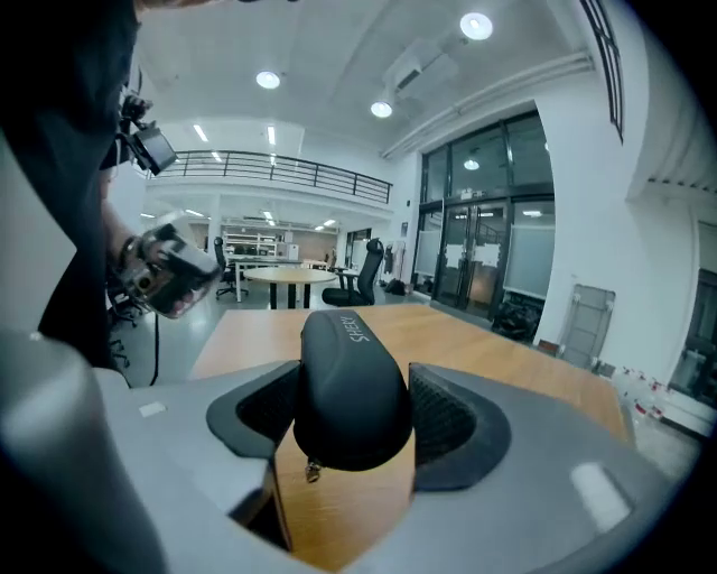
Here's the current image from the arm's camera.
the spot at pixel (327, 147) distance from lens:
369 cm
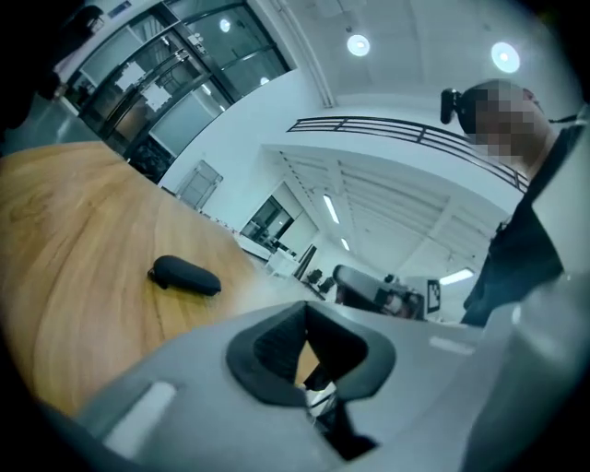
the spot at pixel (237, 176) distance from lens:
279 cm
